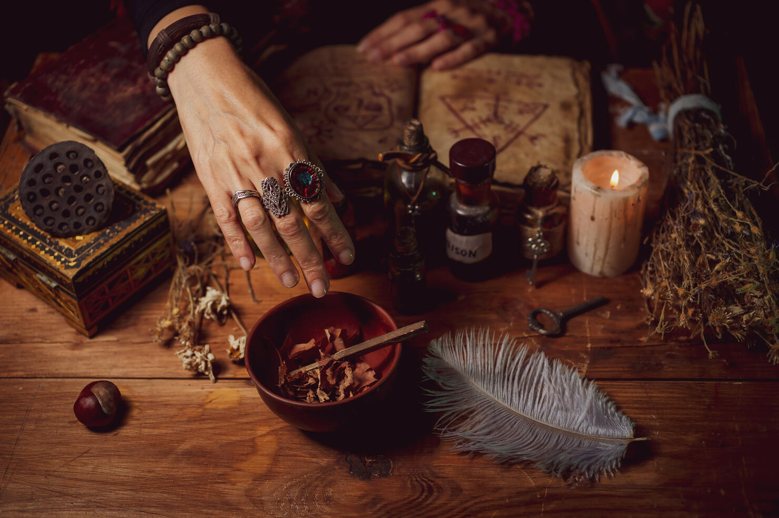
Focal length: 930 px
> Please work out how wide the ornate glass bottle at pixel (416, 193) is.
5.3 centimeters
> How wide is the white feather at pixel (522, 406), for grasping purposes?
8.8 centimeters
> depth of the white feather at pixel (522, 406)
71.1 centimeters
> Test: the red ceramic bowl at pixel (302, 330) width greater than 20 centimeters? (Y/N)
N
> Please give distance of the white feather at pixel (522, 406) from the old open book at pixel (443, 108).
35.5 centimeters
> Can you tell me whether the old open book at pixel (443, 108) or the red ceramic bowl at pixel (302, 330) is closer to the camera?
the red ceramic bowl
